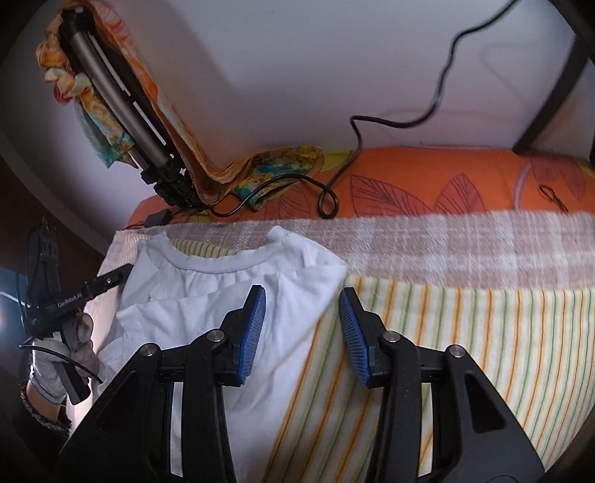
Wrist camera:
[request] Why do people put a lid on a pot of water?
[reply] A lid traps heat so the water boils faster.
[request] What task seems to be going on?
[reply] Handling or folding laundry
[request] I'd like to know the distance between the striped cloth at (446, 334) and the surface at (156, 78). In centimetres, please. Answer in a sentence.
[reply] The straight-line distance between the striped cloth at (446, 334) and the surface at (156, 78) is 30.4 cm.
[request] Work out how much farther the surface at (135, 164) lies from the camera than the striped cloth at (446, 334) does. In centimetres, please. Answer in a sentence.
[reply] The range offset of the surface at (135, 164) beyond the striped cloth at (446, 334) is 13.4 cm.
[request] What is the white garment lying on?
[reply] The white garment is lying on a striped cloth.
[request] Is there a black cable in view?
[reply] Yes, there is.
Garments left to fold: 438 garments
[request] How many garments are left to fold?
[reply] 438 garments
